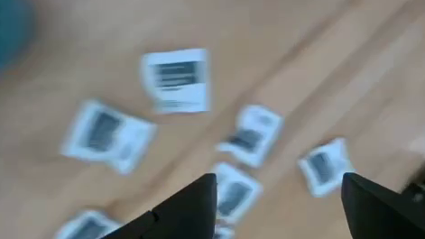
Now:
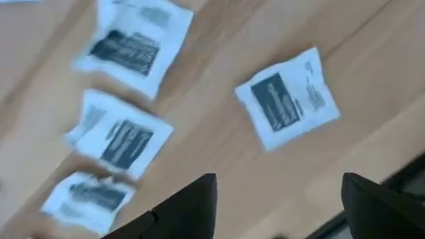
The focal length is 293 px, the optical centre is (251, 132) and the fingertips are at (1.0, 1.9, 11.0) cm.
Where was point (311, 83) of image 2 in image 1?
[340, 157]
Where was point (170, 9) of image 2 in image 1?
[272, 116]
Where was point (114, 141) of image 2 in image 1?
[227, 196]
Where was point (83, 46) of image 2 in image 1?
[223, 136]
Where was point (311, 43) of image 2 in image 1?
[339, 135]
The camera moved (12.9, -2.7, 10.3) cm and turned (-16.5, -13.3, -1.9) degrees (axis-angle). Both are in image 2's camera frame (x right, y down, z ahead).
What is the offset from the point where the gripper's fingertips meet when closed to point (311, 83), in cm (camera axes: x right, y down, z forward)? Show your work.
In image 1: (340, 157)
Lens distortion: small
With the camera's turn undone = (340, 157) rotated by (16.5, 13.3, 1.9) degrees = (425, 74)
Shift in x = 425 - 311 = 114 px
Pixels from centre = 425 - 251 = 174 px
Depth = (focal length × move right - pixels from centre × move ahead) / shift = (293 × 12.9 - 174 × 10.3) / 114 = (3779.7 - 1792.2) / 114 = 1987.5 / 114 = 17.4 cm
Right of the camera = (x - centre x) × depth / focal length = (311 - 251) × 17.4 / 293 = 3.6 cm
Down from the camera = (y - centre y) × depth / focal length = (83 - 132) × 17.4 / 293 = -2.9 cm
From the fingertips = (right, down, depth) - fingertips = (3.6, -2.9, 17.4) - (1.0, 1.9, 11.0) = (2.6, -4.8, 6.4) cm
Is that point where the fingertips would close? no
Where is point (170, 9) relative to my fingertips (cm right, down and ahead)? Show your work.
In image 1: (272, 116)
Lens distortion: small
With the camera's turn undone = (272, 116) rotated by (16.5, 13.3, 1.9) degrees = (349, 26)
Shift in x = 349 - 170 = 179 px
Pixels from centre = 349 - 251 = 98 px
Depth = (focal length × move right - pixels from centre × move ahead) / shift = (293 × 12.9 - 98 × 10.3) / 179 = (3779.7 - 1009.4) / 179 = 2770.3 / 179 = 15.5 cm
Right of the camera = (x - centre x) × depth / focal length = (170 - 251) × 15.5 / 293 = -4.3 cm
Down from the camera = (y - centre y) × depth / focal length = (9 - 132) × 15.5 / 293 = -6.5 cm
From the fingertips = (right, down, depth) - fingertips = (-4.3, -6.5, 15.5) - (1.0, 1.9, 11.0) = (-5.3, -8.4, 4.5) cm
Is that point where the fingertips would close? no
